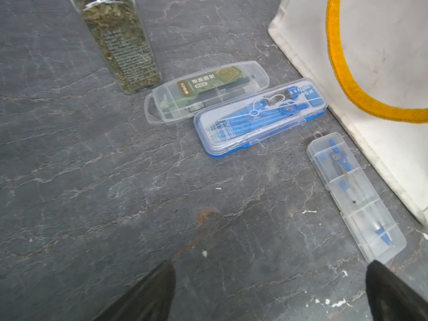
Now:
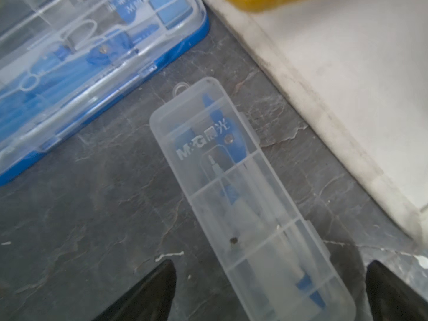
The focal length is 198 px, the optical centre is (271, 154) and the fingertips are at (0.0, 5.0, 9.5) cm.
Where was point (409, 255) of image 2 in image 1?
[419, 232]
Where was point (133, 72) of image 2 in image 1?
[296, 121]
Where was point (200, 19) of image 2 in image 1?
[325, 107]
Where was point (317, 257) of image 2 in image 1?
[388, 217]
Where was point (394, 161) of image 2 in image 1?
[410, 187]
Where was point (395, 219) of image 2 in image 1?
[413, 213]
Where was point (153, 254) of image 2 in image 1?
[301, 209]
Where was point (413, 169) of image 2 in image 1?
[418, 192]
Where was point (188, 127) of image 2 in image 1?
[326, 151]
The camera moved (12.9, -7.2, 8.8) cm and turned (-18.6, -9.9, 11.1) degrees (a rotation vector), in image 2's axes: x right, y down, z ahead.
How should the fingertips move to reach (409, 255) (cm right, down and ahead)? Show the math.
In image 1: (419, 232)
Lens distortion: small
Corrected for the turn = (419, 232) rotated by (18.6, 9.9, -11.1) degrees = (478, 135)
Parallax in y = 135 - 255 = -120 px
Pixels from centre = 135 - 154 = -19 px
Depth = (focal length * move down - pixels from centre * move ahead) / parallax = (198 * (-7.2) - (-19) * 8.8) / (-120) = (-1425.6 - (-167.2)) / (-120) = -1258.4 / (-120) = 10.5 cm
Right of the camera ≈ 7.3 cm
Down from the camera ≈ 5.0 cm
Offset = (right, down, depth) - fingertips = (7.3, 5.0, 10.5) - (0.0, 5.0, 9.5) = (7.3, 0.0, 1.0) cm
If I closed now, would that point be between the fingertips? no
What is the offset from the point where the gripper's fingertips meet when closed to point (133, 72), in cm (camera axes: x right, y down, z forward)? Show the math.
In image 1: (296, 121)
Lens distortion: small
Corrected for the turn = (296, 121) rotated by (18.6, 9.9, -11.1) degrees = (322, 37)
Parallax in x = 322 - 133 = 189 px
Pixels from centre = 322 - 271 = 51 px
Depth = (focal length * move right - pixels from centre * move ahead) / parallax = (198 * 12.9 - 51 * 8.8) / 189 = (2554.2 - 448.8) / 189 = 2105.4 / 189 = 11.1 cm
Right of the camera ≈ -7.8 cm
Down from the camera ≈ -4.3 cm
Offset = (right, down, depth) - fingertips = (-7.8, -4.3, 11.1) - (0.0, 5.0, 9.5) = (-7.8, -9.3, 1.6) cm
If I closed now, would that point be between the fingertips? no
